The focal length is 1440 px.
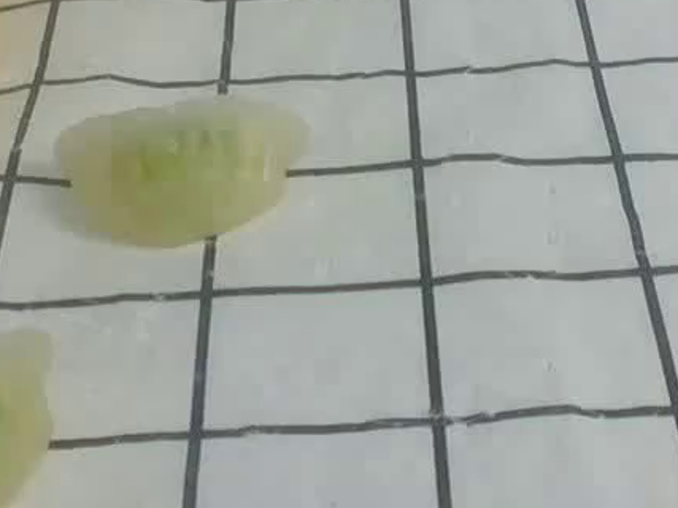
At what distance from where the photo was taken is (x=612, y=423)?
0.274m

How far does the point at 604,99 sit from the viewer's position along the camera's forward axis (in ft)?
1.144

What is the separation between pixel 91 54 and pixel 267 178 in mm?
82

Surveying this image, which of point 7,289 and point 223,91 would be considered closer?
point 7,289

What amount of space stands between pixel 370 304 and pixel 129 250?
5.7 cm

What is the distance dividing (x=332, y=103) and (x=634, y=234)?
8.5 cm

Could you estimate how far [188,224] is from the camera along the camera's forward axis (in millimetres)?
318

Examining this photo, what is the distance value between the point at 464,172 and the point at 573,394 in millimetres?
72

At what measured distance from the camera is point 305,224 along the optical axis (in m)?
0.324

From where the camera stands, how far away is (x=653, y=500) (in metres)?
0.260

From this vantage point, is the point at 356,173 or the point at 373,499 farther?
the point at 356,173

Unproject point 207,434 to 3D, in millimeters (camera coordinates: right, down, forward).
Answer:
(-26, 35, 281)

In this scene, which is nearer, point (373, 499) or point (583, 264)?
point (373, 499)

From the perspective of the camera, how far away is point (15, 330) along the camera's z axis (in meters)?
0.297

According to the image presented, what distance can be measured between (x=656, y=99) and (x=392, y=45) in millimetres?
70

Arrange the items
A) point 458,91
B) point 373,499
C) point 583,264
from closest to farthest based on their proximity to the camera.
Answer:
point 373,499, point 583,264, point 458,91

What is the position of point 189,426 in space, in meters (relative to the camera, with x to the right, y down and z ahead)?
(-0.029, 0.034, 0.283)

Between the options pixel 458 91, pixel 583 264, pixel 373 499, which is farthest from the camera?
pixel 458 91

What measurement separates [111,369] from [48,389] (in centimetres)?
1.3

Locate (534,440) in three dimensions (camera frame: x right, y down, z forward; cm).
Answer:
(3.7, 3.6, 27.2)

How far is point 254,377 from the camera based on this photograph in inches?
11.45

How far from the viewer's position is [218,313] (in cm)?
30.5

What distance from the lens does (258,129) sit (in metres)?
0.318
